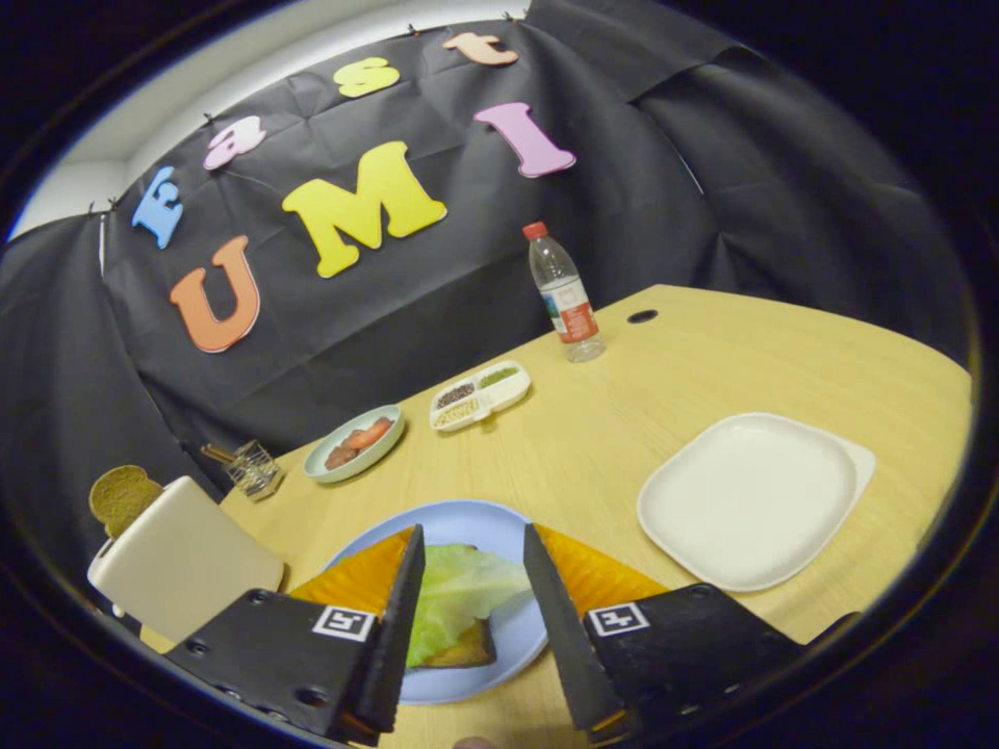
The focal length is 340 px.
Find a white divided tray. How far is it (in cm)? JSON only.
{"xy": [502, 393], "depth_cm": 50.7}
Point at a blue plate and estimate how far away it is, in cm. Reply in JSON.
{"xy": [460, 521], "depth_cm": 25.2}
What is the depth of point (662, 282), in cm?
81.8
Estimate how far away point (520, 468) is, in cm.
32.3
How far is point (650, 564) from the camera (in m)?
0.155
